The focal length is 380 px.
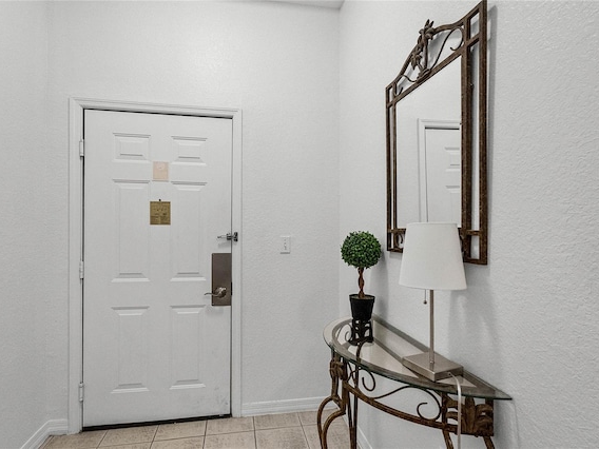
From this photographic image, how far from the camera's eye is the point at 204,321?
248 centimetres

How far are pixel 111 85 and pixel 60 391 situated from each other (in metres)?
1.89

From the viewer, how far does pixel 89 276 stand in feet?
7.78

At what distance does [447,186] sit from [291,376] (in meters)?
1.81

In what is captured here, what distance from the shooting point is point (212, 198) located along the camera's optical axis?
2.48 meters

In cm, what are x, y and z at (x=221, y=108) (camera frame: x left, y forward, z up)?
(50, 248, 76)

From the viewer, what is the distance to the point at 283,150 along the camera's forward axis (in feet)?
8.44

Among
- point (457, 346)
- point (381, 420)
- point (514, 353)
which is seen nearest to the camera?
point (514, 353)

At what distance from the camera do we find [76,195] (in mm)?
2338

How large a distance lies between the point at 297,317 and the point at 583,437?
1886mm

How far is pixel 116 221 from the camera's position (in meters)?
2.39

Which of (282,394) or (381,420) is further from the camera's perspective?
(282,394)

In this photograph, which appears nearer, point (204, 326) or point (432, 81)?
point (432, 81)

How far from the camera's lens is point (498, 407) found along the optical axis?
1072 mm

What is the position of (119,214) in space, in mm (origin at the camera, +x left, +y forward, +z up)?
(1116, 2390, 62)

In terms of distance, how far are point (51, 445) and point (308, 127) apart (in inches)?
97.4

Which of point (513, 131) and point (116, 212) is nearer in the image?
point (513, 131)

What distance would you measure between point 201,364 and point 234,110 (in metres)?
1.66

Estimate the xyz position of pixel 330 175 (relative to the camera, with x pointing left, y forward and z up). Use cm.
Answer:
(-22, 263, 34)

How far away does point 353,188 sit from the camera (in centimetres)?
235

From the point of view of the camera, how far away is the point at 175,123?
8.06 feet

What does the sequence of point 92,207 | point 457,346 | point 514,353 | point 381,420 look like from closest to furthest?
point 514,353 → point 457,346 → point 381,420 → point 92,207

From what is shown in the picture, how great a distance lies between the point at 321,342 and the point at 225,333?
65 cm
